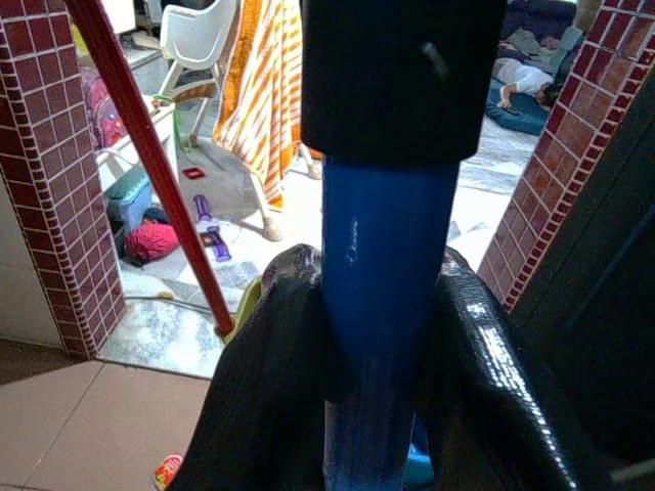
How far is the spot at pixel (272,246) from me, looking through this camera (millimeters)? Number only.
1399

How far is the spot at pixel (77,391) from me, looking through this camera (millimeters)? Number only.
907

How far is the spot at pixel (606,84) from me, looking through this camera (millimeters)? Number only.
600

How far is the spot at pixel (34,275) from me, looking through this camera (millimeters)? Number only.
841

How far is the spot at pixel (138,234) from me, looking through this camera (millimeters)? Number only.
1235

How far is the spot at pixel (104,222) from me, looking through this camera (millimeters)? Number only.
934

